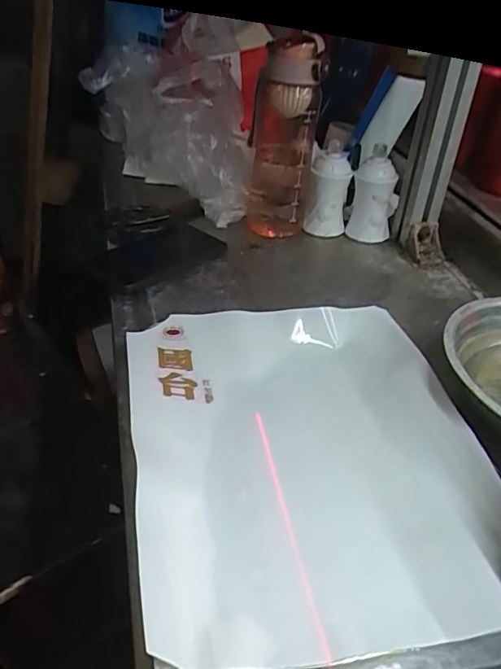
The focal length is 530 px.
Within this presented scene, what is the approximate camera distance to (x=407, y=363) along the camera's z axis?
0.487 meters

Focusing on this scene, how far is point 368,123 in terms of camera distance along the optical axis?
34.54 inches

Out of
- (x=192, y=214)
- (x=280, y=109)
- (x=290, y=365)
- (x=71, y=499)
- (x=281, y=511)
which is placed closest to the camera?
(x=281, y=511)

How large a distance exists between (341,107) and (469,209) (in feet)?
1.140

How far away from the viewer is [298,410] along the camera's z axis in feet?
1.461

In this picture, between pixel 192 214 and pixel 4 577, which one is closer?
pixel 4 577

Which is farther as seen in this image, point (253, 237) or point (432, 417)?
point (253, 237)

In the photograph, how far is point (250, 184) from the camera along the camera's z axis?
71.7 centimetres

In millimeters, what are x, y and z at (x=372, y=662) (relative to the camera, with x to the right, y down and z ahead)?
(68, 184, 295)

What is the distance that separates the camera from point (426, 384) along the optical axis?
0.462 metres

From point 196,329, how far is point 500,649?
33.6 cm

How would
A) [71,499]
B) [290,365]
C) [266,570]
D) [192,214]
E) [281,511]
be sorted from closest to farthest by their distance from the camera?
[266,570], [281,511], [290,365], [71,499], [192,214]

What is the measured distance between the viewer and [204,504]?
1.179 ft

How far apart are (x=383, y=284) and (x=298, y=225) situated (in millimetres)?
148

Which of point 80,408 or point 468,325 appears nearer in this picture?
point 468,325

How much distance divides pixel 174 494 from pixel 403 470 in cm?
17.5

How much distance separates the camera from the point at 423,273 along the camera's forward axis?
2.164ft

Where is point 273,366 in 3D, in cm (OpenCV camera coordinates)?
(2.1, 2.9, 48.1)

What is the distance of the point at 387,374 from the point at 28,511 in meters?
0.392

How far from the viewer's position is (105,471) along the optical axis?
57.1 cm

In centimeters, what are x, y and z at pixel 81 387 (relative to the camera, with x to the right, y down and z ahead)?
(-22.7, 7.2, 70.9)

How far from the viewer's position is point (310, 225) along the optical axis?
0.710m

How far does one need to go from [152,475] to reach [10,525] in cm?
27.5
